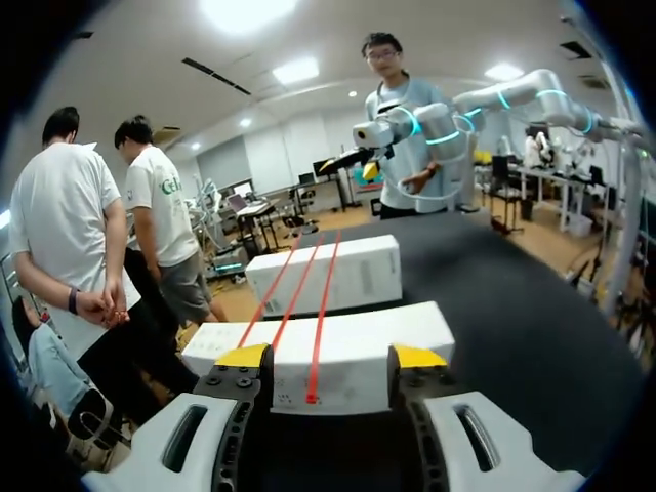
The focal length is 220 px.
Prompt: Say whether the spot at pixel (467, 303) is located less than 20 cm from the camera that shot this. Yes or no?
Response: No.

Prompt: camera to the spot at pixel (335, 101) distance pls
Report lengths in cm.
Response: 381.6

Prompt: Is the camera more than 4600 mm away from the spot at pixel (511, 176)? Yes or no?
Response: No.

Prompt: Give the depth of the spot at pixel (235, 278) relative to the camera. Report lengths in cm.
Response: 242.1

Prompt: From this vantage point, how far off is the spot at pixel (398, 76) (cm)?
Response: 66.7

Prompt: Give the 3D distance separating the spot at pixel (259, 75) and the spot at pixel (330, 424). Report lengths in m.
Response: 3.402

